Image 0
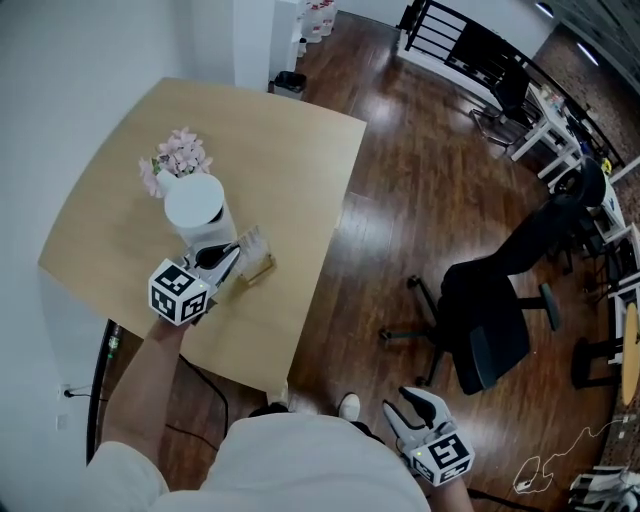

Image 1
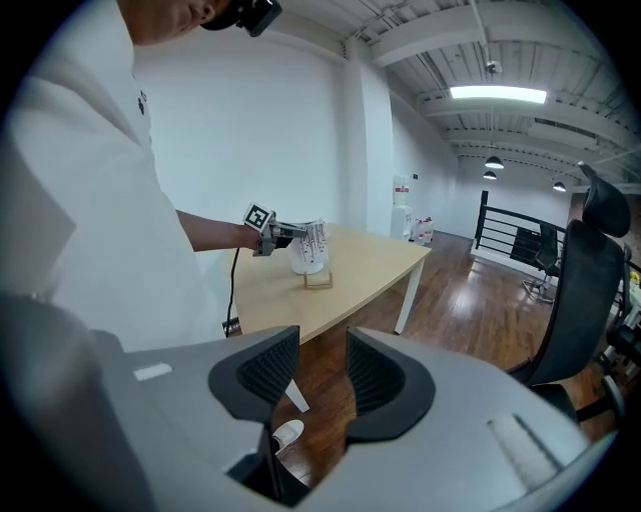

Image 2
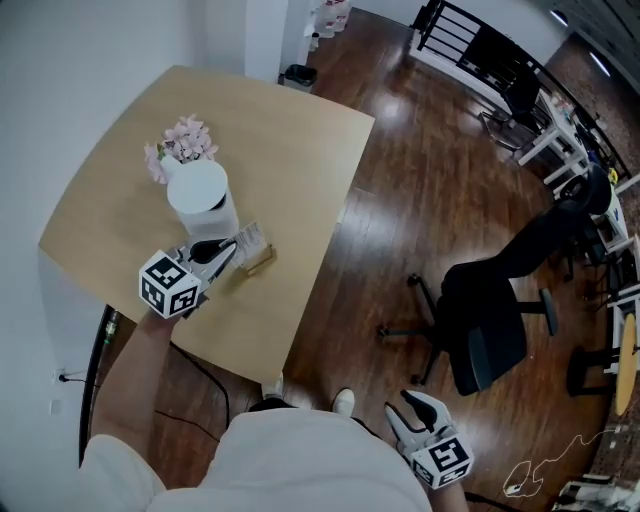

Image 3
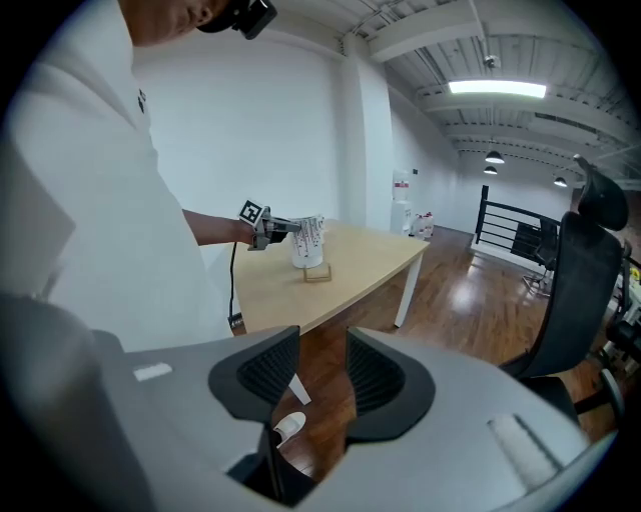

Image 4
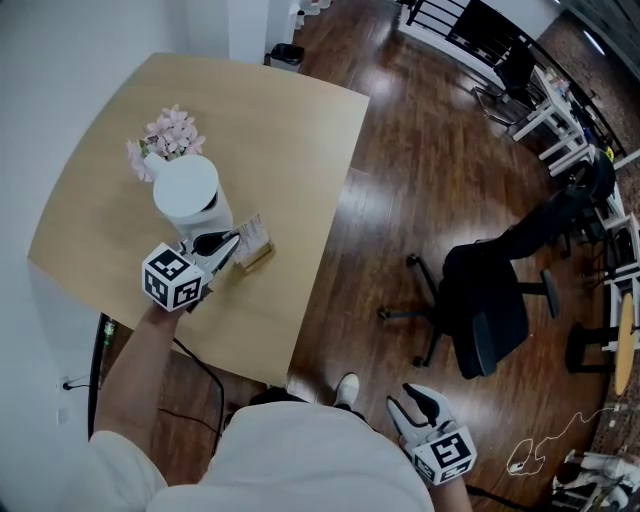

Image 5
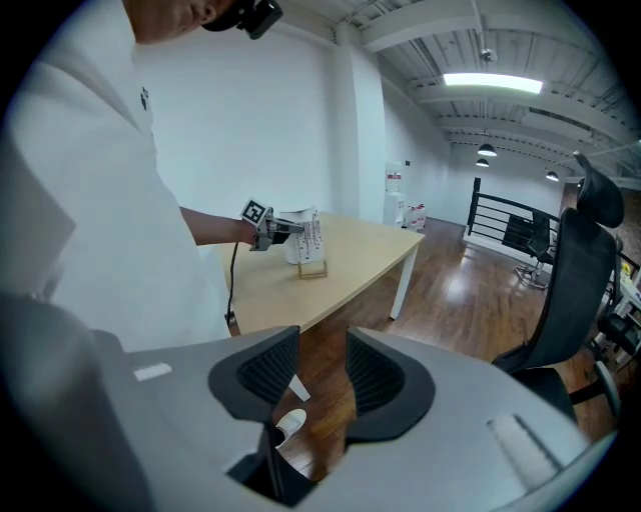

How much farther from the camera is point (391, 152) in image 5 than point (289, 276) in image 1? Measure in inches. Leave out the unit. 47.6
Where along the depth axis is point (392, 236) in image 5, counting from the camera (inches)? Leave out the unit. 31.9
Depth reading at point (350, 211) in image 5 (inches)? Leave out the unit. 59.9
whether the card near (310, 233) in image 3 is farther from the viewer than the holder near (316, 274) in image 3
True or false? False.
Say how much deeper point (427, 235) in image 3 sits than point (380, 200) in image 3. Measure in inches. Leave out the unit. 39.9
